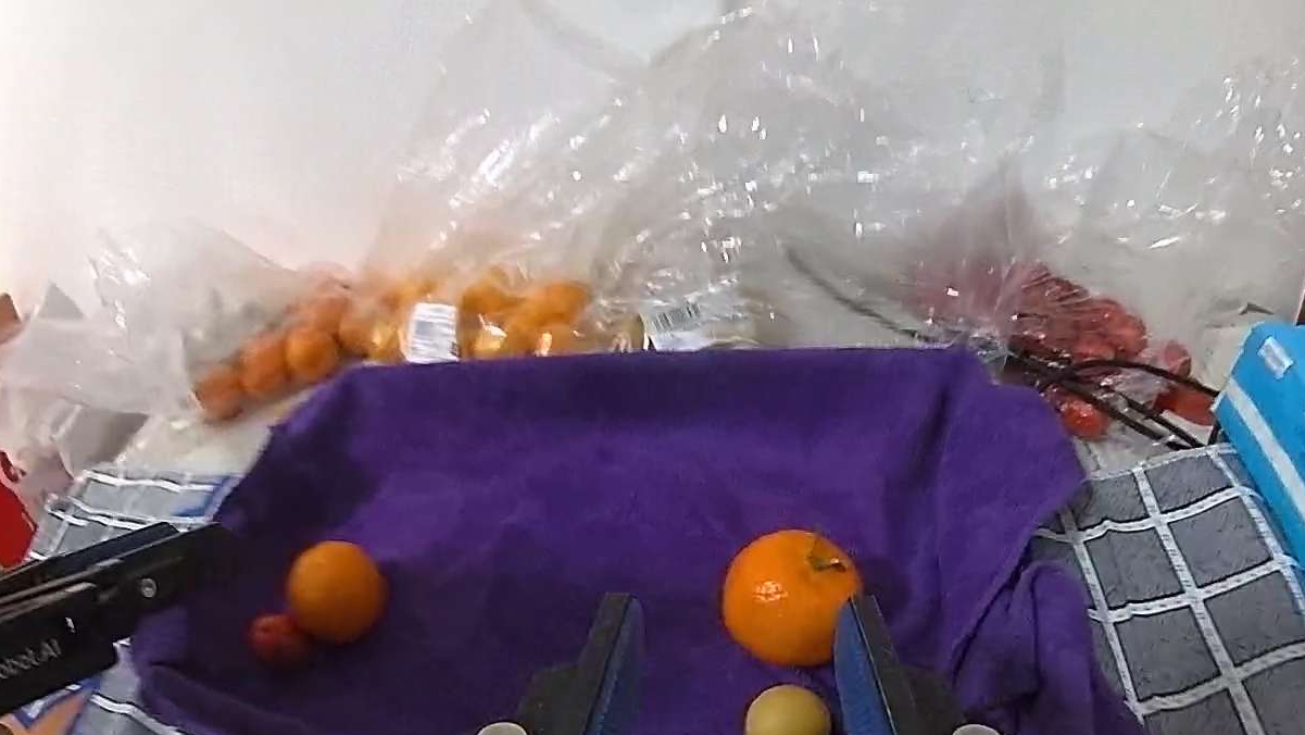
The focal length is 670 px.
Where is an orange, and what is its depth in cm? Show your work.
Pixel: (789, 585)
Endpoints: (758, 658), (815, 534)
Size in the image = sqrt((815 - 758)^2 + (658 - 534)^2) = 136 px
Actual size: about 4.2 cm
Distance from the camera = focal length * actual size / size in the image = 670 * 4.2 / 136 = 20.7 cm
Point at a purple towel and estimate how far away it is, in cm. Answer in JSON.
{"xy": [511, 491], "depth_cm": 29.0}
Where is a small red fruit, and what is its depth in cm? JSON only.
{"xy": [276, 638], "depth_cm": 20.9}
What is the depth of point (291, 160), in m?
0.41
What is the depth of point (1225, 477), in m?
0.23
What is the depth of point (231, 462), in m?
0.34
